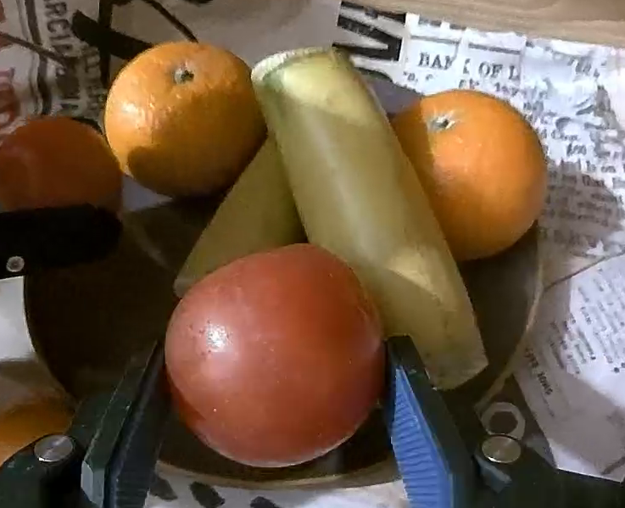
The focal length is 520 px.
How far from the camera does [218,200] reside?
21.4 cm

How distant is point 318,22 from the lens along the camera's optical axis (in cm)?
29.4

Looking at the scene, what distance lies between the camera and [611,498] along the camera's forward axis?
69mm

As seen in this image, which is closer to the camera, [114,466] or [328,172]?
[114,466]

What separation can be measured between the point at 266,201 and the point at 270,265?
6.4 centimetres

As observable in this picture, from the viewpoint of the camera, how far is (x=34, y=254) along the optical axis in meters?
0.128

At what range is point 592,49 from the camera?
0.852 ft

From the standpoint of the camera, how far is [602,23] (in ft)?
0.821

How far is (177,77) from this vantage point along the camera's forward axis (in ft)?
0.608

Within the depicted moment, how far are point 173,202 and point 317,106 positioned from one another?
0.091 m

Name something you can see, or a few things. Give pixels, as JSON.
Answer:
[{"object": "small orange", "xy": [25, 428]}]

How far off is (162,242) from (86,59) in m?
0.136

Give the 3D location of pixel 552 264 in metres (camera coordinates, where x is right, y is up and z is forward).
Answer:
(0.095, -0.005, 0.192)

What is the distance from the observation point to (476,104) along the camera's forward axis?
166 millimetres

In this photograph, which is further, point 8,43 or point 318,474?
point 8,43

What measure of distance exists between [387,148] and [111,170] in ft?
0.287

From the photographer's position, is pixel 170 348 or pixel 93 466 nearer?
pixel 93 466

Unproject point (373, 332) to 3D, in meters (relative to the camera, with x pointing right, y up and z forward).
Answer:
(0.013, -0.017, 0.110)
